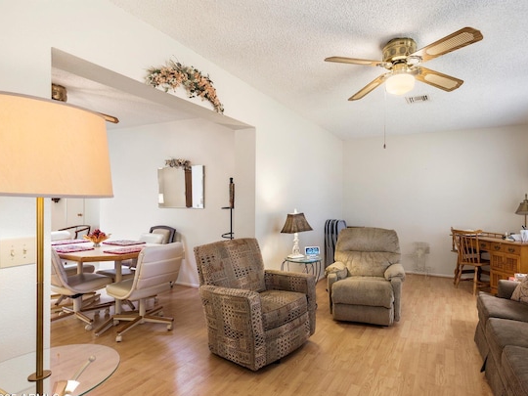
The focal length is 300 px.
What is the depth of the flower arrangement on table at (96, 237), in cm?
366.3
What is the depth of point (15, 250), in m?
1.481
